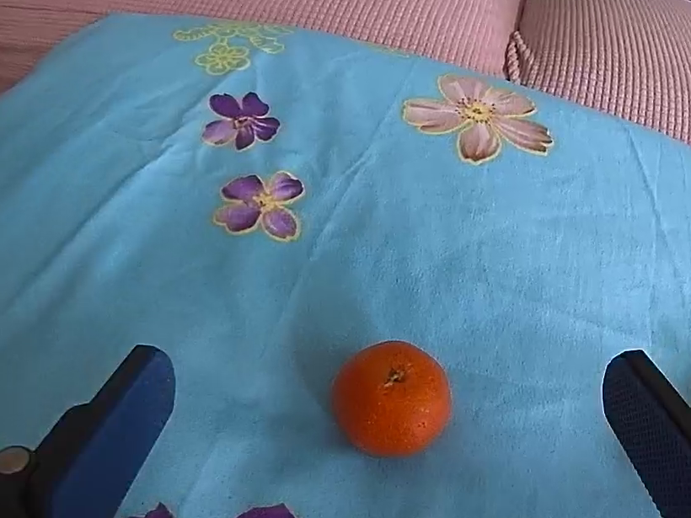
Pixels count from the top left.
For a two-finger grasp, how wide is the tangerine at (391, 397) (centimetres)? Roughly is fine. 4 centimetres
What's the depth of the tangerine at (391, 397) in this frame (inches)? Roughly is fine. 6 inches
